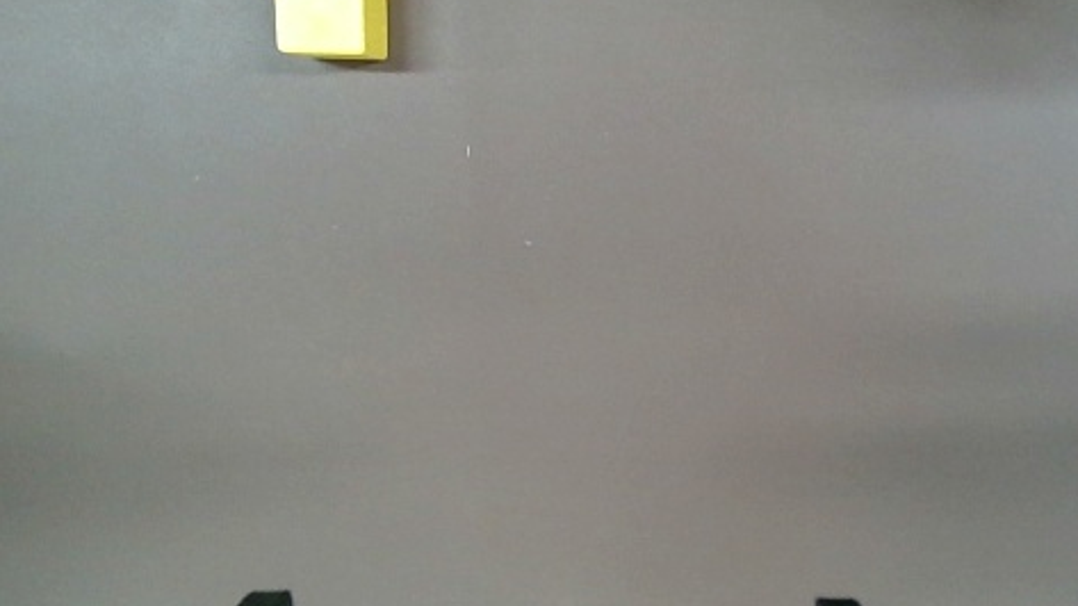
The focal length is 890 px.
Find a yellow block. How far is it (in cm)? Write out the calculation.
Location: (329, 1)
Endpoints: (276, 10), (386, 10)
Apparent size = 386 − 276 = 110 px
True size ≈ 6.0 cm
Distance = focal length × true size ÷ apparent size = 890 × 6.0 ÷ 110 = 48.5 cm
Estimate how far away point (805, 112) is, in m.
0.539
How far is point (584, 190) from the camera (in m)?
0.550
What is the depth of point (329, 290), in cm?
56.5
